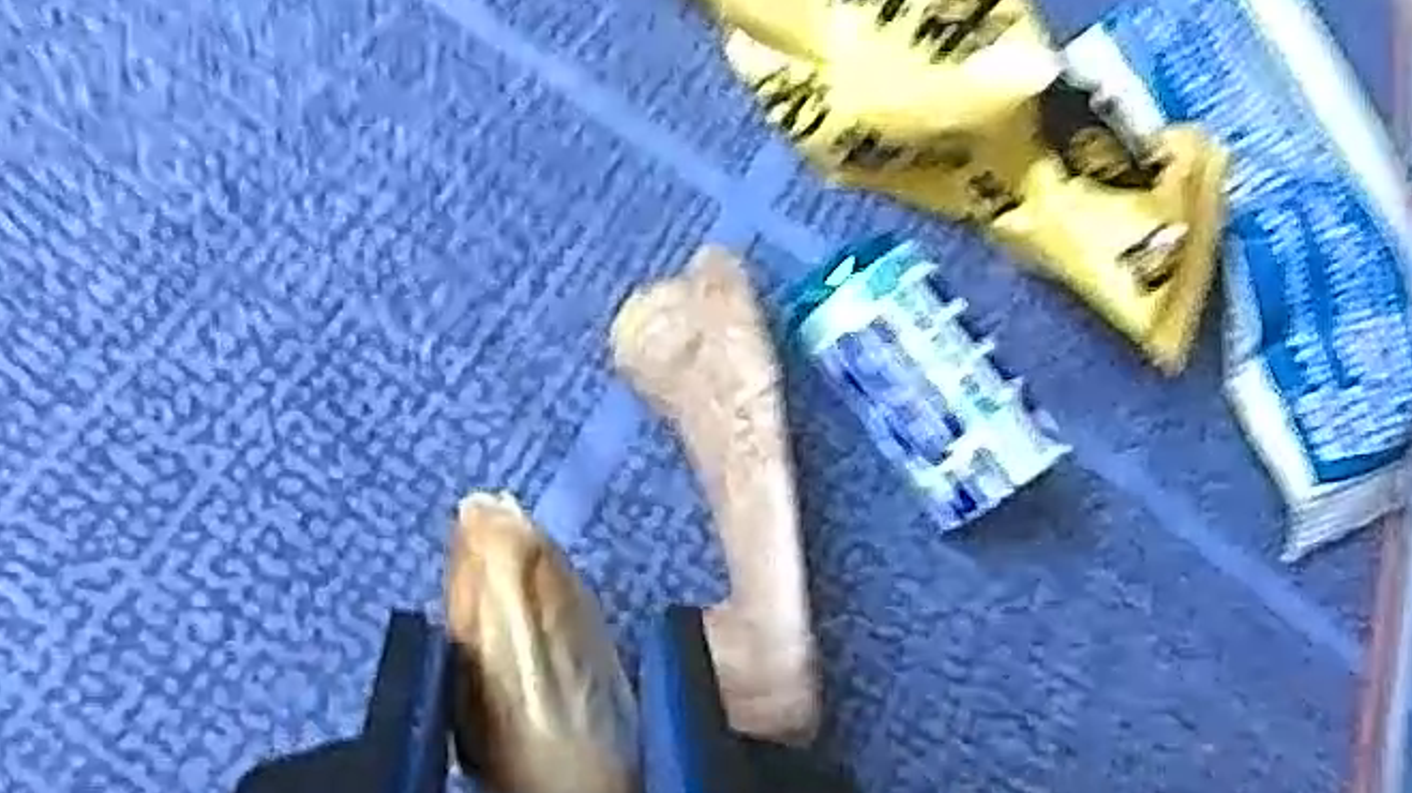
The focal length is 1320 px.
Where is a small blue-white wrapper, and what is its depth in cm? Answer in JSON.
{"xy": [926, 384], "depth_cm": 17.5}
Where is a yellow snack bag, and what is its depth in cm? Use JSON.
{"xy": [948, 63], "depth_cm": 19.4}
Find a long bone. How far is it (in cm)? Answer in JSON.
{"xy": [733, 470], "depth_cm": 16.0}
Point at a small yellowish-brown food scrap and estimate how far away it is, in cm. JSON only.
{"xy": [534, 699], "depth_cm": 12.3}
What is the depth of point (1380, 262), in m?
0.212
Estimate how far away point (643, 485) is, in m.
0.171
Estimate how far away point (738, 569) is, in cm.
15.6
